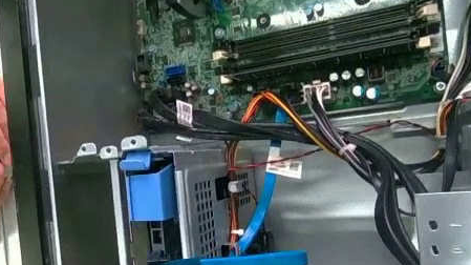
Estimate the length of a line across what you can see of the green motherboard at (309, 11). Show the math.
Actual size ≈ 24.6 cm
Edge pixels: (137, 11), (441, 11)
Size in the image = 441 - 137 = 304 px
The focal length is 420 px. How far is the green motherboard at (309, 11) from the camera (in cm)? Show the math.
Depth = focal length * actual size / size in the image = 420 * 24.6 / 304 = 34.0 cm
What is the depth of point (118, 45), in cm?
35.7
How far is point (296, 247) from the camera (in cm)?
35.2
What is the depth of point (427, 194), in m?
0.166
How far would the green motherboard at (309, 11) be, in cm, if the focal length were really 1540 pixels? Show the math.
Depth = focal length * actual size / size in the image = 1540 * 24.6 / 304 = 124.6 cm
